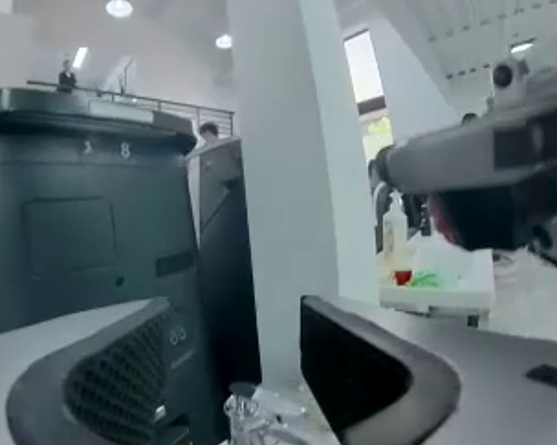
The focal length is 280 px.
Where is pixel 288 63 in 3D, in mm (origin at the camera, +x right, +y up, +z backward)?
(31, 352, -552)

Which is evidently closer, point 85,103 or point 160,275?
point 85,103

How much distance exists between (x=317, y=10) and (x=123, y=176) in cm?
60.3

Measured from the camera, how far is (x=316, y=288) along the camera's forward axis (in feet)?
1.95

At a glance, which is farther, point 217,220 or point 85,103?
point 217,220

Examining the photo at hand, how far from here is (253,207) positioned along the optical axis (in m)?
0.68

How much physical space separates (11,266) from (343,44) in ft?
2.85

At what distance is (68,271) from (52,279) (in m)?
0.03

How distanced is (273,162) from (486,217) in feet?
1.69

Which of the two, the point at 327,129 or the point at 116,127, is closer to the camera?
the point at 116,127

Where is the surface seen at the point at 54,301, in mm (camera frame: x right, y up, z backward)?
(-359, -149, -373)

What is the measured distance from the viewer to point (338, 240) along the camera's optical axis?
55.4cm

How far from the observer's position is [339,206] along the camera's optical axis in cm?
56.1

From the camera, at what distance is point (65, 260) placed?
390 millimetres

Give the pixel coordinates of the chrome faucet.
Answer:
[248, 438]

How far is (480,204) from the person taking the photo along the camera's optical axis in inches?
5.51

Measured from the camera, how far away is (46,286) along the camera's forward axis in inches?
14.34

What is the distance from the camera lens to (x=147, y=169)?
1.730 feet
